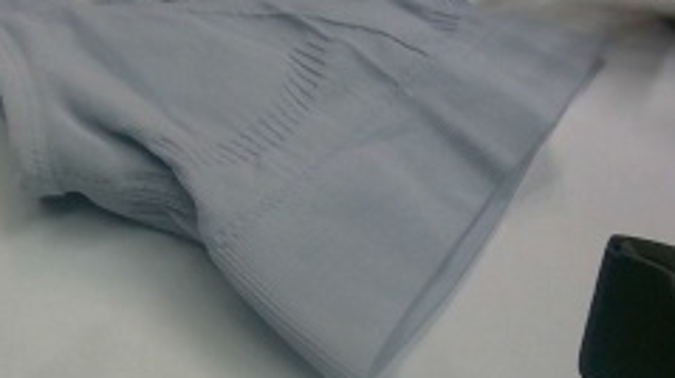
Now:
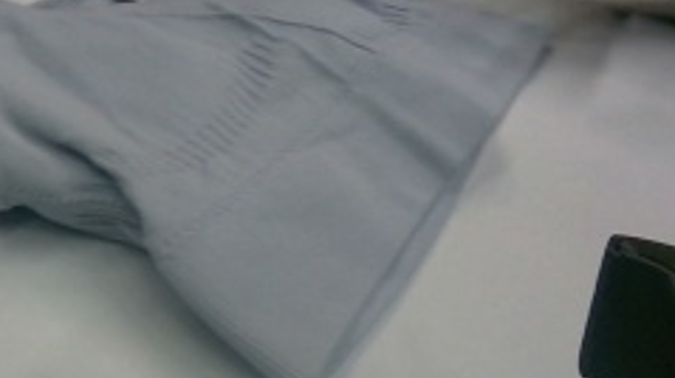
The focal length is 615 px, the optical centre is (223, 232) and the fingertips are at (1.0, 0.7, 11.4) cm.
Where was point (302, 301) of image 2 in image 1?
[353, 296]
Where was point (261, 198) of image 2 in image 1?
[313, 193]
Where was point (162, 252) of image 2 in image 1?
[216, 241]
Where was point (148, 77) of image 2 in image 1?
[202, 72]
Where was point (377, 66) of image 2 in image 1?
[430, 69]
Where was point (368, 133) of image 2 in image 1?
[420, 135]
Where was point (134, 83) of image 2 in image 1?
[188, 77]
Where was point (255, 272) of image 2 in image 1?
[307, 265]
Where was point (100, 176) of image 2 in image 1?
[156, 164]
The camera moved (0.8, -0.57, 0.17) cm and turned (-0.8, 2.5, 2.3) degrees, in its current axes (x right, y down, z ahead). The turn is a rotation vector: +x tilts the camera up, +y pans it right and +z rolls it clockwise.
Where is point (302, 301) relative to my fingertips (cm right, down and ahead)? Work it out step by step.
In image 1: (353, 296)
Lens distortion: small
Without the rotation = (353, 296) rotated by (0.8, -2.5, -2.3) degrees = (327, 282)
Disparity in x = 327 − 302 = 25 px
Pixels from centre = 327 − 223 = 104 px
Depth = (focal length × move right − pixels from centre × move ahead) ÷ disparity = (615 × 0.8 − 104 × 0.17) ÷ 25 = (492 − 17.68) ÷ 25 = 474.32 ÷ 25 = 19.0 cm
Right of the camera = (x − centre x) × depth ÷ focal length = (302 − 223) × 19.0 ÷ 615 = 2.4 cm
Down from the camera = (y − centre y) × depth ÷ focal length = (301 − 232) × 19.0 ÷ 615 = 2.1 cm
Offset = (right, down, depth) − fingertips = (2.4, 2.1, 19.0) − (1.0, 0.7, 11.4) = (1.4, 1.4, 7.6) cm
Would closing now pinch that exact spot? no
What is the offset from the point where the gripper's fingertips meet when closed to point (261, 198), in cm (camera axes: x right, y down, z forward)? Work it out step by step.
In image 1: (313, 193)
Lens distortion: small
Without the rotation = (313, 193) rotated by (0.8, -2.5, -2.3) degrees = (284, 182)
Disparity in x = 284 − 261 = 23 px
Pixels from centre = 284 − 223 = 61 px
Depth = (focal length × move right − pixels from centre × move ahead) ÷ disparity = (615 × 0.8 − 61 × 0.17) ÷ 23 = (492 − 10.37) ÷ 23 = 481.63 ÷ 23 = 20.9 cm
Right of the camera = (x − centre x) × depth ÷ focal length = (261 − 223) × 20.9 ÷ 615 = 1.3 cm
Down from the camera = (y − centre y) × depth ÷ focal length = (198 − 232) × 20.9 ÷ 615 = -1.2 cm
Offset = (right, down, depth) − fingertips = (1.3, -1.2, 20.9) − (1.0, 0.7, 11.4) = (0.3, -1.9, 9.5) cm
Would closing now pinch that exact spot? no
